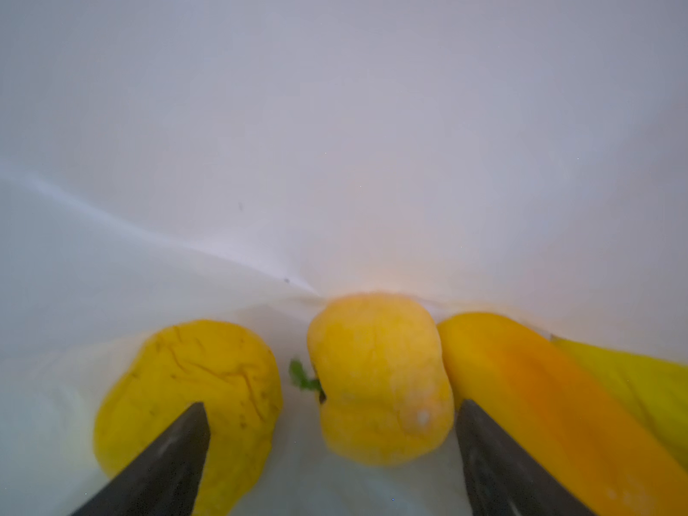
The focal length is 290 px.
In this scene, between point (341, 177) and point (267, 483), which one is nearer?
point (267, 483)

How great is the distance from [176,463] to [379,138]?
18.5 centimetres

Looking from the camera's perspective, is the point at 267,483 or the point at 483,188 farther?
the point at 483,188

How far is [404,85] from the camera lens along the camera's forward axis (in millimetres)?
195

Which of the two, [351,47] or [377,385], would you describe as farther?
[351,47]

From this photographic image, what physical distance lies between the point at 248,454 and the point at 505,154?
220 millimetres

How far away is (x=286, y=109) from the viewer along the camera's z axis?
7.73 inches

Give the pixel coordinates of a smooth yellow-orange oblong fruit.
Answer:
(540, 392)

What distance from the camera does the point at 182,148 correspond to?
0.656 ft

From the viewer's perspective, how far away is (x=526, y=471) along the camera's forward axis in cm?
6.8

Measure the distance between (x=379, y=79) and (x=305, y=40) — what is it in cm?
5.5

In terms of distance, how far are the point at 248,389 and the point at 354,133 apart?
0.516 feet

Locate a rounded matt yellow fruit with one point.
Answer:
[379, 366]

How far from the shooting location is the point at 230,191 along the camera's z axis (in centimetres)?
20.3

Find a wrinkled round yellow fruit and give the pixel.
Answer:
[192, 371]

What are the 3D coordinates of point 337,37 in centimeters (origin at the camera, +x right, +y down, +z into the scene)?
(-0.5, -13.9, 19.2)

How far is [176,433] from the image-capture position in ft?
0.25

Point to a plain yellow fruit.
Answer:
[674, 398]

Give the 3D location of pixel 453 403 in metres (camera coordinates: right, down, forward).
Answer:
(0.048, 0.060, 0.132)

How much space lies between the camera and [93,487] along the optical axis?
14.5cm

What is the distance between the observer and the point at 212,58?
7.48 inches
